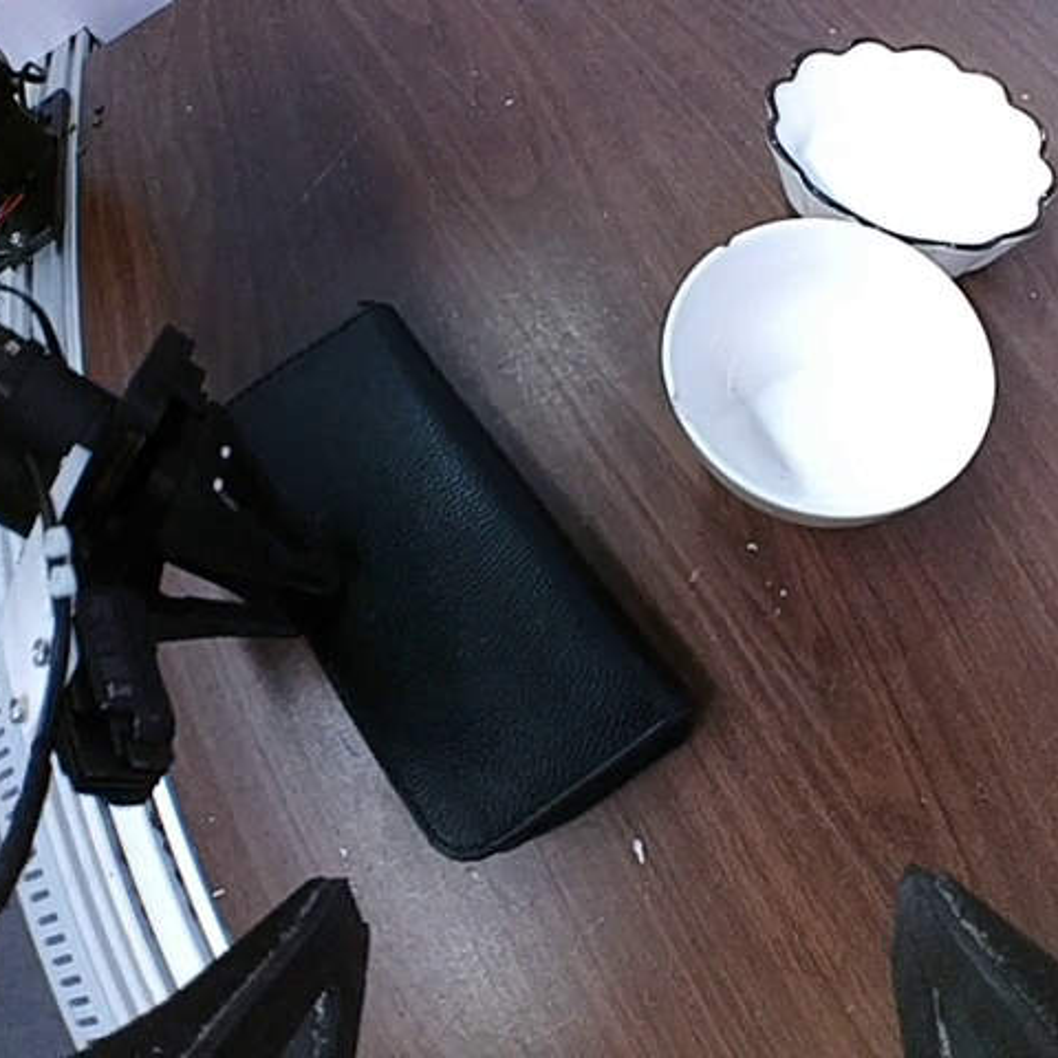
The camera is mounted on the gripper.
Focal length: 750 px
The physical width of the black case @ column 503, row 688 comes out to 0.10 meters.
